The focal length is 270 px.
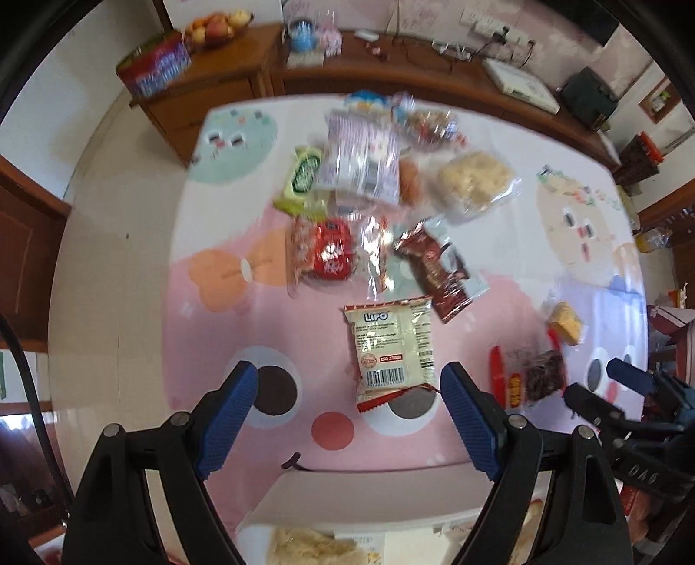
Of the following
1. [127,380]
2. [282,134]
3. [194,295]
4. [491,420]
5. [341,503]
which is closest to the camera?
[491,420]

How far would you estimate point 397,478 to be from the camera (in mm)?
166

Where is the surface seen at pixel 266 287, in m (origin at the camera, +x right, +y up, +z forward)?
(-0.064, 0.005, 0.208)

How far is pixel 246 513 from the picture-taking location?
6.74 inches

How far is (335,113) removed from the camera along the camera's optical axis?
244mm

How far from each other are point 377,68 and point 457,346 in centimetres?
91.2

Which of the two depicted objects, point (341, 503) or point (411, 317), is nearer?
point (341, 503)

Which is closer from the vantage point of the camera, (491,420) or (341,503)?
(491,420)

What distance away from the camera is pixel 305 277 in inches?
8.27

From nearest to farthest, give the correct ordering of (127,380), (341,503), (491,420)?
(491,420) → (341,503) → (127,380)

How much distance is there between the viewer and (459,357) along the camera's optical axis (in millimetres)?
203

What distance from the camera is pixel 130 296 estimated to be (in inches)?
33.13

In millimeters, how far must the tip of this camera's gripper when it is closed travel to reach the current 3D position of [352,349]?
72

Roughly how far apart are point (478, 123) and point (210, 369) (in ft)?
1.292

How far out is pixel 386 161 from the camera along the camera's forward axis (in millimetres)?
195

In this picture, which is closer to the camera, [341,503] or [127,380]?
[341,503]

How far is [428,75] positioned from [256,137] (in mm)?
818

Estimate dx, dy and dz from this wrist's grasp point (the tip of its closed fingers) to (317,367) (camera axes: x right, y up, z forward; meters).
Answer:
(-0.021, -0.020, 0.068)

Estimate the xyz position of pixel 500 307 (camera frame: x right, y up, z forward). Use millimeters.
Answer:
(139, -12, 211)

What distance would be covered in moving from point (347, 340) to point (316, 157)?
0.519 ft

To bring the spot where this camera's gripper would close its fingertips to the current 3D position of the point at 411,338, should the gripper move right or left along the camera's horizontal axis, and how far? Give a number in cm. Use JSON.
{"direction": "right", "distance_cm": 4.8}

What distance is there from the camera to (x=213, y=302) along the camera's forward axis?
205mm

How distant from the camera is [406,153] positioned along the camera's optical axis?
0.224 m

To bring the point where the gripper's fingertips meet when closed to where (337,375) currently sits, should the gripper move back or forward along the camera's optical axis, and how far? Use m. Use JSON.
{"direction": "forward", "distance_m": 0.068}

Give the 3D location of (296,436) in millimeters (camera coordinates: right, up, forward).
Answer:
(-39, -112, 188)

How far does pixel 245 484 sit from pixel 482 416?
0.210m

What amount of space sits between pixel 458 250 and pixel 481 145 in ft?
0.480
